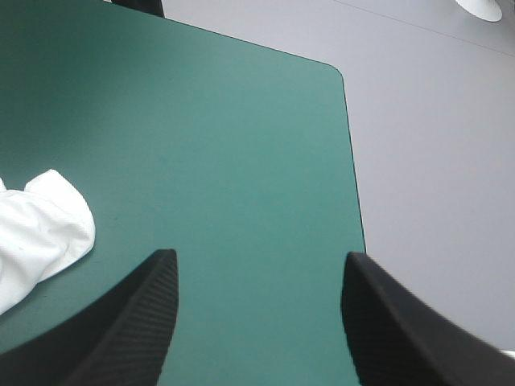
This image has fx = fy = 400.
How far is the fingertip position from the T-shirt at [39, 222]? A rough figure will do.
38 cm
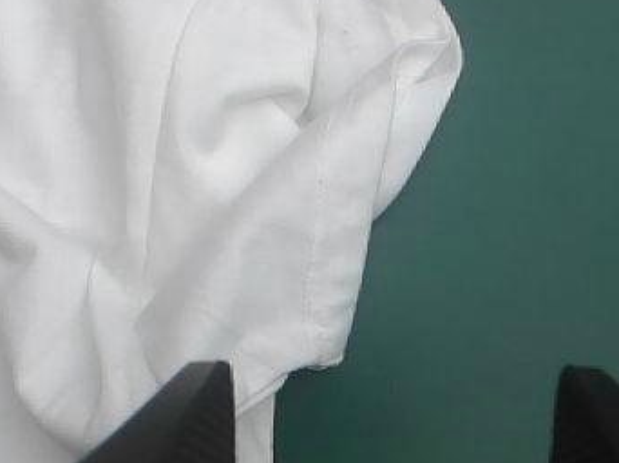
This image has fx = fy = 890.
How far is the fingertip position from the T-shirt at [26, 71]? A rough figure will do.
22 cm
